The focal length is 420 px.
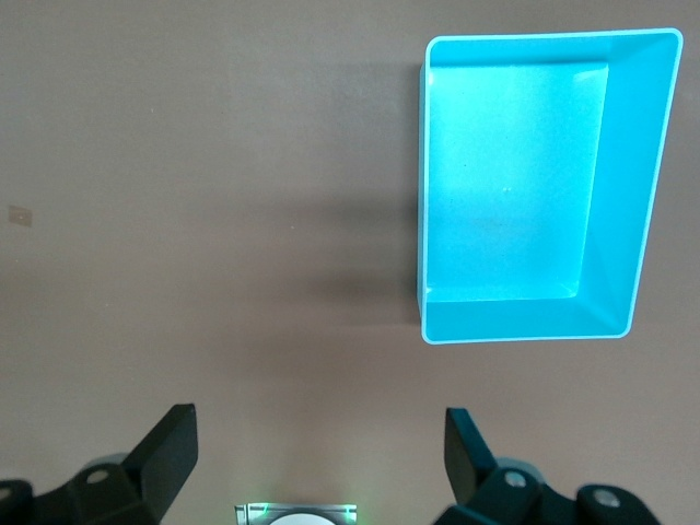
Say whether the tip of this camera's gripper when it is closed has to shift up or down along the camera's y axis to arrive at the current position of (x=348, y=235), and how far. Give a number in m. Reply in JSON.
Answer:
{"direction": "up", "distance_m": 0.097}

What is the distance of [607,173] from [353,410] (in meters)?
0.46

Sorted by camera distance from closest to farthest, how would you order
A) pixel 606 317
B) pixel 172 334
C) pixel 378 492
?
pixel 606 317
pixel 172 334
pixel 378 492

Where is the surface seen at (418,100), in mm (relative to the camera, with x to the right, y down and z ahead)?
(78, -195, 500)

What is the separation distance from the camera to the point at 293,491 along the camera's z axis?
67.7cm

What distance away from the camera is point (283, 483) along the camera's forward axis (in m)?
0.67

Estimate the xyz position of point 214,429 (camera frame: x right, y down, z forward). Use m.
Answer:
(-0.210, 0.251, 0.640)

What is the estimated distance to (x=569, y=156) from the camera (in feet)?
1.70

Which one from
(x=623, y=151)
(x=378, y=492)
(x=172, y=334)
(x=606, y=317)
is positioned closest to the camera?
(x=623, y=151)

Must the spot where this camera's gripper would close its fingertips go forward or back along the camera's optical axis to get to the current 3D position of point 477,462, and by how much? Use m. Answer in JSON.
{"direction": "back", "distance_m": 0.049}

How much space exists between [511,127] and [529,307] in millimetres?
230

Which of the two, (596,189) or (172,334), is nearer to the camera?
(596,189)

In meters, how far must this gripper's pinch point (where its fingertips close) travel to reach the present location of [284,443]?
0.54

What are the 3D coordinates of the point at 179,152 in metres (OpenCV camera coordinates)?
(-0.213, -0.137, 0.518)

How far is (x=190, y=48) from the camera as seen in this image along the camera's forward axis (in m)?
0.48

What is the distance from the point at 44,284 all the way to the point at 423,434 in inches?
22.89

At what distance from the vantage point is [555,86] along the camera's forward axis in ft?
1.62

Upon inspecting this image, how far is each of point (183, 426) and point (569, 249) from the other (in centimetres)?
54.2

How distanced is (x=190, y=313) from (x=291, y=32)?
381 millimetres

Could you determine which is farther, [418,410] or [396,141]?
[418,410]

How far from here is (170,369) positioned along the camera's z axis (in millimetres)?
610

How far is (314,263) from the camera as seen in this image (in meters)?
0.56

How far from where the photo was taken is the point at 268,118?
0.51m

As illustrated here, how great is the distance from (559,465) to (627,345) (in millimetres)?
221

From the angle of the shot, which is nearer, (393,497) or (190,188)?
(190,188)

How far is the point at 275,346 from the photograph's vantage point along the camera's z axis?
0.60 meters

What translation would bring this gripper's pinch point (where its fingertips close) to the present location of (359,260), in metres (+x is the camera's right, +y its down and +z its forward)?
(0.019, -0.064, 0.396)
